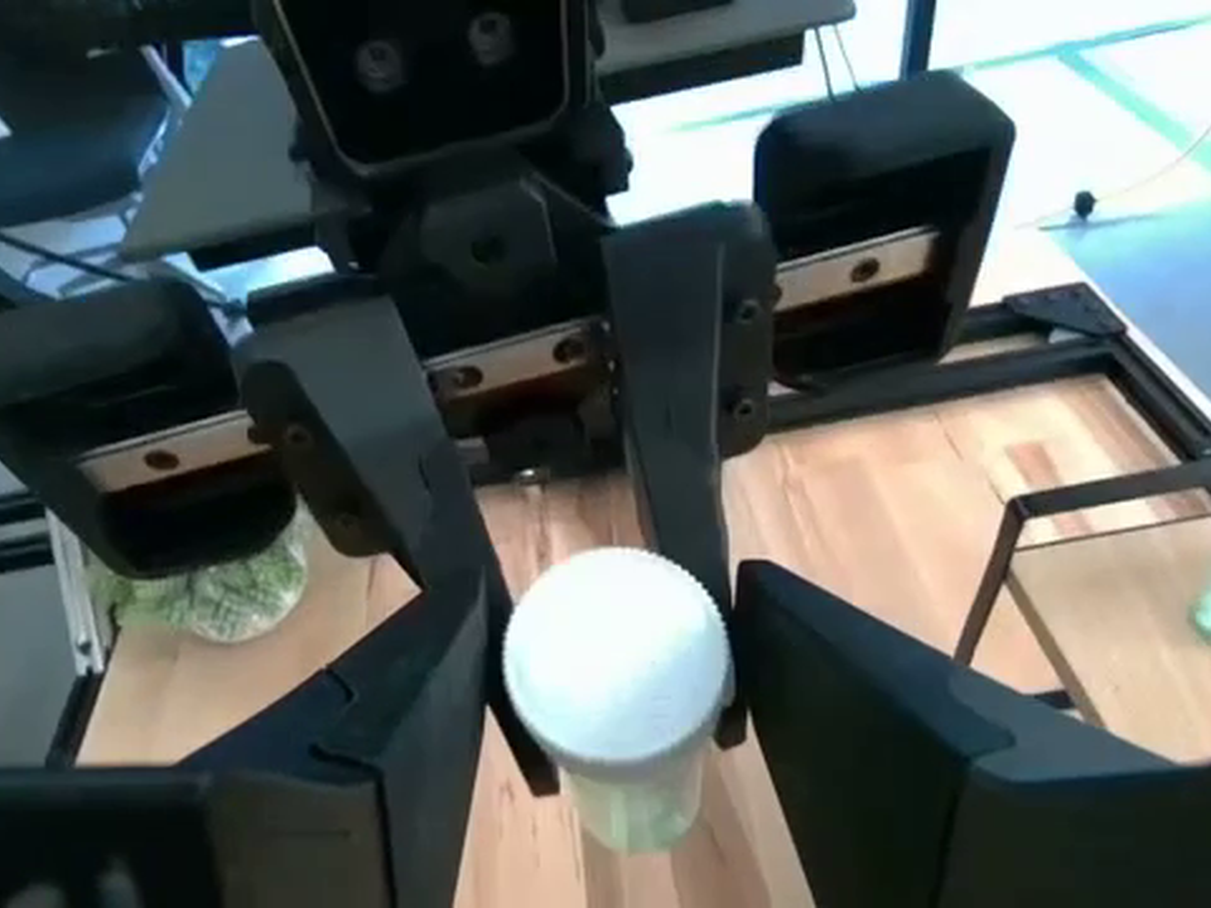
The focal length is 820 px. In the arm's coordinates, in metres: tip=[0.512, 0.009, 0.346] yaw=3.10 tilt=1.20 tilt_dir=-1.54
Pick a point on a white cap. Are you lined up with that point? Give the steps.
White cap: at (616, 651)
Going straight down, the gripper lands at: (624, 593)
Error right in the image ≈ -0.001 m
Error up in the image ≈ -0.014 m
Image right, in the arm's axes = (cos(yaw), sin(yaw)) = (cos(3.10), sin(3.10)) = (-0.999, 0.042)
Image up, in the arm's axes = (-sin(yaw), cos(yaw)) = (-0.042, -0.999)
Move = error right · image right + error up · image up = -0.001 · (-0.999, 0.042) + (-0.014) · (-0.042, -0.999) = (0.002, 0.014) m
Target = tip + move = (0.512, 0.009) + (0.002, 0.014) = (0.514, 0.023) m
Distance to move = √(0.002² + 0.014²) = 0.014 m
Lined up (within 0.02 m)? 0.014 < 0.02, so yes
